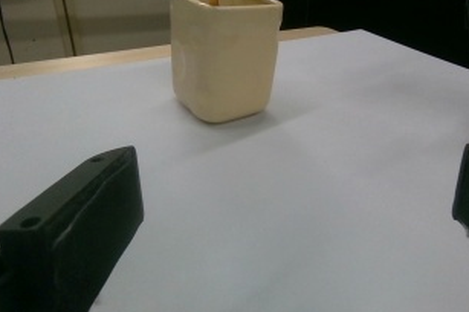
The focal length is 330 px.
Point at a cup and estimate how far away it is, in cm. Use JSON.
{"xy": [225, 34], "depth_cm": 26.3}
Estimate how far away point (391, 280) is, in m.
0.196
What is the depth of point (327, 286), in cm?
18.8
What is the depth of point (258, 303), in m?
0.175
